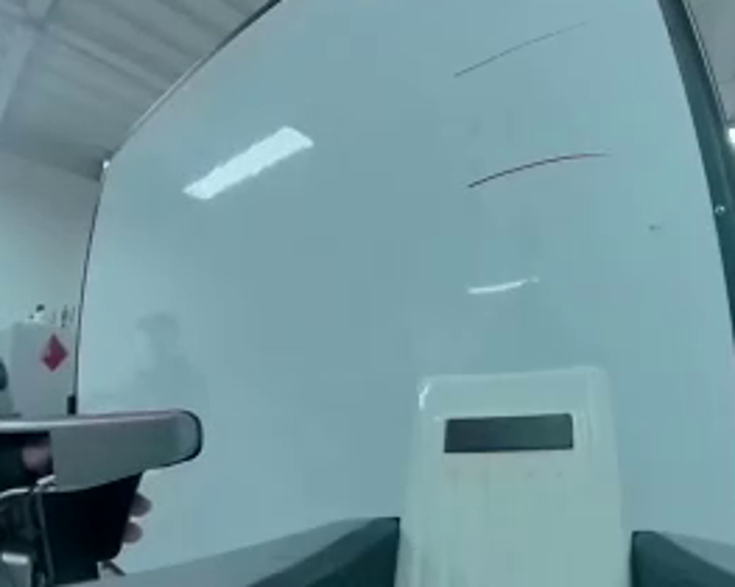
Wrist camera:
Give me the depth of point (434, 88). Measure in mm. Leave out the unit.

330

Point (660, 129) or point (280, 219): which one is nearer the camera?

point (660, 129)

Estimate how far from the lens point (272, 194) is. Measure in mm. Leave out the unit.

455

